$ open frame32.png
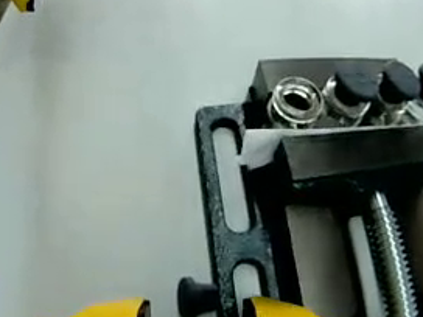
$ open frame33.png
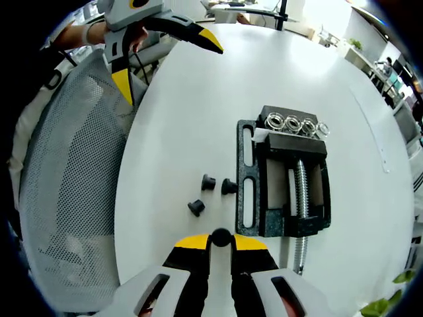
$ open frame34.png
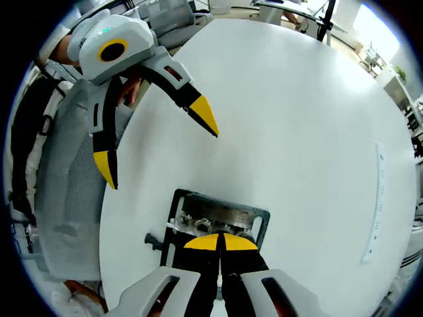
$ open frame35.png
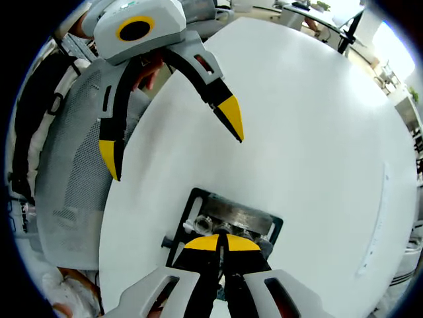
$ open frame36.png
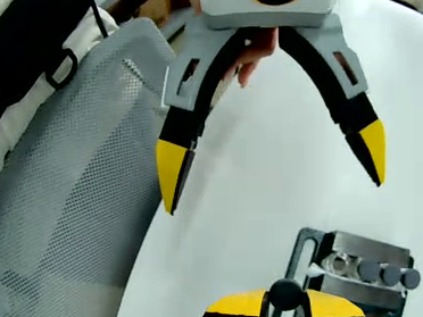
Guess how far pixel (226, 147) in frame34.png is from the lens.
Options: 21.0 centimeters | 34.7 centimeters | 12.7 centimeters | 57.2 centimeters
21.0 centimeters
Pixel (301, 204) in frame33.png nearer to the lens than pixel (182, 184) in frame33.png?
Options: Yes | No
Yes
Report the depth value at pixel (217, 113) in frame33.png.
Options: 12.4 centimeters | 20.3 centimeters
20.3 centimeters
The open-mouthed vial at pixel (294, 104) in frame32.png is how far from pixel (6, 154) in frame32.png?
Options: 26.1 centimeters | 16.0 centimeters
16.0 centimeters
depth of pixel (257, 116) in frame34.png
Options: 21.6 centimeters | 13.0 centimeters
21.6 centimeters
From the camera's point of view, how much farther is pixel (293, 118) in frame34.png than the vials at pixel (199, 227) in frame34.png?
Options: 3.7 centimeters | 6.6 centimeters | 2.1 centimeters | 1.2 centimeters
6.6 centimeters
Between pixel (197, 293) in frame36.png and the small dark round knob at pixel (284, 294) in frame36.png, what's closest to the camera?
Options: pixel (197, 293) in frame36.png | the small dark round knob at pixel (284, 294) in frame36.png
the small dark round knob at pixel (284, 294) in frame36.png
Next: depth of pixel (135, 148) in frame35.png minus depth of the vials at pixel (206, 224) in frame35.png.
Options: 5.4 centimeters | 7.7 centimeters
7.7 centimeters
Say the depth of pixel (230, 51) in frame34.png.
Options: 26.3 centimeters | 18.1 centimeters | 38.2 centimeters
26.3 centimeters
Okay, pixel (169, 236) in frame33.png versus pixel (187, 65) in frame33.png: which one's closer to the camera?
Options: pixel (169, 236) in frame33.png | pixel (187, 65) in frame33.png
pixel (169, 236) in frame33.png
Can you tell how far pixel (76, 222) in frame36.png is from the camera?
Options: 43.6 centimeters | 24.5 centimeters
24.5 centimeters
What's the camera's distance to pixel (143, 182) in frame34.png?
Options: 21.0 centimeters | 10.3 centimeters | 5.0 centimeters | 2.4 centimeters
21.0 centimeters
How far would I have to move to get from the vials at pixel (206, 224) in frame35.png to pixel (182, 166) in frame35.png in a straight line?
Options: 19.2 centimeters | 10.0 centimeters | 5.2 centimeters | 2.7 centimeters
10.0 centimeters
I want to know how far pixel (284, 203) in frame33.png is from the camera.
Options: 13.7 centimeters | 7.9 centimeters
13.7 centimeters
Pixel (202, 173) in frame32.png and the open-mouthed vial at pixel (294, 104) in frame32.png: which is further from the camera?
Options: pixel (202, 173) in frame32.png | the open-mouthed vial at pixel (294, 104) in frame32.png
pixel (202, 173) in frame32.png
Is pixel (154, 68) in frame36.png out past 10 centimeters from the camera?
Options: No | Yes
Yes
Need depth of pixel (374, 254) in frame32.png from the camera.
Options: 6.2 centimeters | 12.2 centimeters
12.2 centimeters
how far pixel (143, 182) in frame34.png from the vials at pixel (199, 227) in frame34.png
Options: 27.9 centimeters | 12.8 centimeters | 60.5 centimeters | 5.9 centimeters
12.8 centimeters
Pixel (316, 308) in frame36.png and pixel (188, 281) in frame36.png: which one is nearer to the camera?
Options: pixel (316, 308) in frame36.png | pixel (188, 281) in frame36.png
pixel (316, 308) in frame36.png
